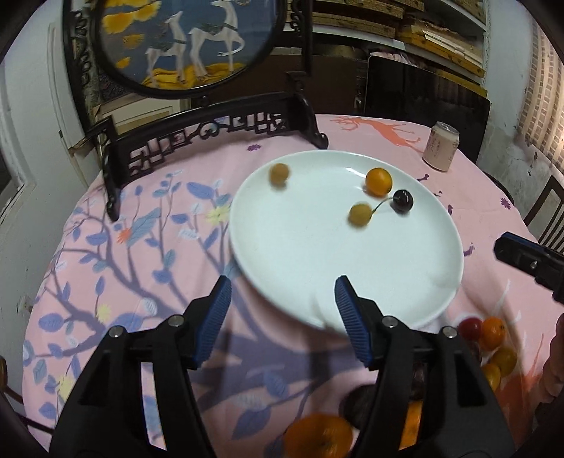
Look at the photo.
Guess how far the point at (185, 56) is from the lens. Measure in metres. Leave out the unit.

0.222

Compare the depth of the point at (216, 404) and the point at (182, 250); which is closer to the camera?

point at (216, 404)

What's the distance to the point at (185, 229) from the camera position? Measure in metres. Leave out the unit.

0.235

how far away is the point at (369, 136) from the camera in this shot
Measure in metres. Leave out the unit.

0.425

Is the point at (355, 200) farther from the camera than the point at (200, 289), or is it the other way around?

point at (355, 200)

